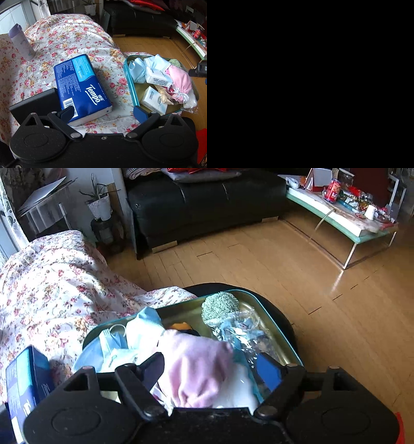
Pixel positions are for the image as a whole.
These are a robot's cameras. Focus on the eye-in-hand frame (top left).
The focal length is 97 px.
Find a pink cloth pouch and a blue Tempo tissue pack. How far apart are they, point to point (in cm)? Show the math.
Pink cloth pouch: at (181, 80), depth ~ 19.4 cm
Blue Tempo tissue pack: at (81, 85), depth ~ 19.1 cm
Difference in the image plane ~ 24.7 cm
Depth difference = 19.4 - 19.1 = 0.3 cm
Straight-line distance = sqrt(difference in the image plane**2 + depth difference**2) = sqrt(24.7**2 + 0.3**2) = 24.7 cm
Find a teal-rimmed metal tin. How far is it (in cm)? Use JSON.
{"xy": [127, 76], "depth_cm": 25.5}
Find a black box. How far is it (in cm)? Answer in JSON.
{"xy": [34, 102], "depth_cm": 17.6}
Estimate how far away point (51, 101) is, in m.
0.185
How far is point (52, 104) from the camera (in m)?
0.188
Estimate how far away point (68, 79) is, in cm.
19.9
